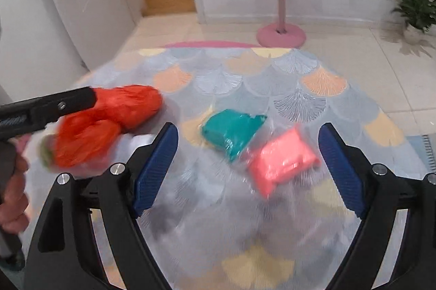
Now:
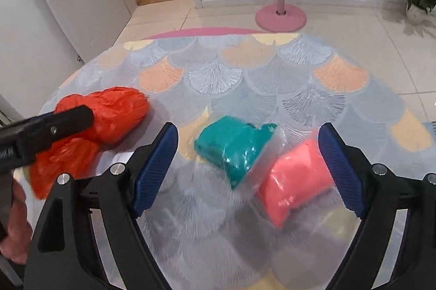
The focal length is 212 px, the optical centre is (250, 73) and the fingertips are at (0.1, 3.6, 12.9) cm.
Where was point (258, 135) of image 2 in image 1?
[252, 121]
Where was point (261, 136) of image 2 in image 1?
[255, 122]
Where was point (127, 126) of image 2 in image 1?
[145, 115]
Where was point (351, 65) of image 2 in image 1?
[333, 75]
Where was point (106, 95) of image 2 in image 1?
[129, 88]
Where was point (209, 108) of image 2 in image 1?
[213, 106]
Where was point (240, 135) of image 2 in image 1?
[239, 121]
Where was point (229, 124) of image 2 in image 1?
[230, 114]
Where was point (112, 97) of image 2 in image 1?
[134, 90]
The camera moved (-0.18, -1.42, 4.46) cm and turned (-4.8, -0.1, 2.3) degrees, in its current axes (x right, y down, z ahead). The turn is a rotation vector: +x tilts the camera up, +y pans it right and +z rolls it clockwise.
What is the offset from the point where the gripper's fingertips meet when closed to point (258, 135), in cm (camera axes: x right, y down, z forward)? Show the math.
Same point in image 1: (252, 121)
Lens distortion: small
Corrected for the turn = (252, 121) rotated by (4.8, 0.1, -2.3) degrees = (254, 103)
Shift in y = 103 − 135 = -32 px
Pixels from centre = 103 − 73 = 30 px
Depth = (focal length × move down − pixels from centre × move ahead) ÷ shift = (212 × (-1.42) − 30 × 4.46) ÷ (-32) = (-301.04 − 133.8) ÷ (-32) = -434.84 ÷ (-32) = 13.6 cm
Right of the camera = (x − centre x) × depth ÷ focal length = (258 − 250) × 13.6 ÷ 212 = 0.5 cm
Down from the camera = (y − centre y) × depth ÷ focal length = (135 − 73) × 13.6 ÷ 212 = 4.0 cm
Offset = (right, down, depth) − fingertips = (0.5, 4.0, 13.6) − (0.1, 3.6, 12.9) = (0.4, 0.4, 0.7) cm
Would closing now pinch that exact spot? maybe
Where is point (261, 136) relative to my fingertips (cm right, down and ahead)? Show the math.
Same point in image 1: (255, 122)
Lens distortion: small
Corrected for the turn = (255, 122) rotated by (4.8, 0.1, -2.3) degrees = (257, 103)
Shift in y = 103 − 136 = -33 px
Pixels from centre = 103 − 73 = 30 px
Depth = (focal length × move down − pixels from centre × move ahead) ÷ shift = (212 × (-1.42) − 30 × 4.46) ÷ (-33) = (-301.04 − 133.8) ÷ (-33) = -434.84 ÷ (-33) = 13.2 cm
Right of the camera ≈ 0.7 cm
Down from the camera ≈ 4.1 cm
Offset = (right, down, depth) − fingertips = (0.7, 4.1, 13.2) − (0.1, 3.6, 12.9) = (0.6, 0.5, 0.3) cm
Would closing now pinch that exact spot? yes
